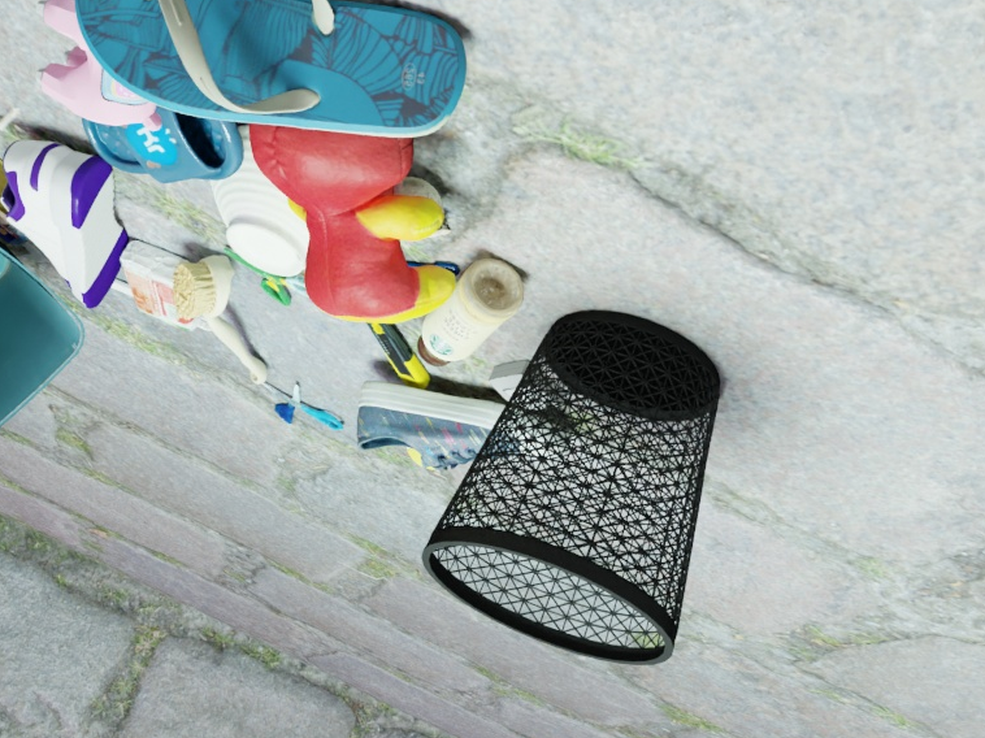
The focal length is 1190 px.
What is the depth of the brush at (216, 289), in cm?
133.3
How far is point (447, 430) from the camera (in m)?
1.23
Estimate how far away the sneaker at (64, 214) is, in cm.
124.0
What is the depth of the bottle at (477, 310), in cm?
108.8
